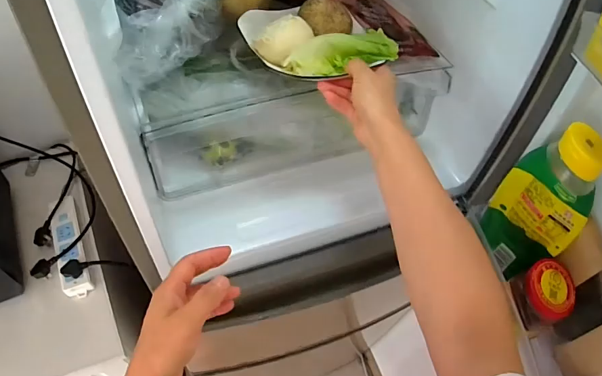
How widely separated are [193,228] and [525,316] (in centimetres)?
41.1

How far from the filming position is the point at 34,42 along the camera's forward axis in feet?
0.646

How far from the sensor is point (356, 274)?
57.4cm

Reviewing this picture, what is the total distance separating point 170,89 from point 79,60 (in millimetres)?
303

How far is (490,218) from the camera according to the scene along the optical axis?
1.611 ft

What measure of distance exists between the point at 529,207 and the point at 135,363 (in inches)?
16.70

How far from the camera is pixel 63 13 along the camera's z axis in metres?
0.193

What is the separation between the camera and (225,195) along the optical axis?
567 mm

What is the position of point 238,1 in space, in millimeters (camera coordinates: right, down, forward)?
(-76, -267, 546)

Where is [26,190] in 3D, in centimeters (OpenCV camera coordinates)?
(-55.1, -1.0, 71.7)

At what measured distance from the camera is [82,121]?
0.838 ft

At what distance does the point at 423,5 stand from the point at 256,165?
1.171 ft

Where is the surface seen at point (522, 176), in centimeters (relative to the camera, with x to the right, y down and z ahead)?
(24.2, -2.1, 40.6)

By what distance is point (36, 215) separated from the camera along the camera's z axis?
27.50 inches

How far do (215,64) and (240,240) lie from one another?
0.846ft

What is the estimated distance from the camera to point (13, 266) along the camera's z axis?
1.881 ft

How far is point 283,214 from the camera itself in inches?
21.87
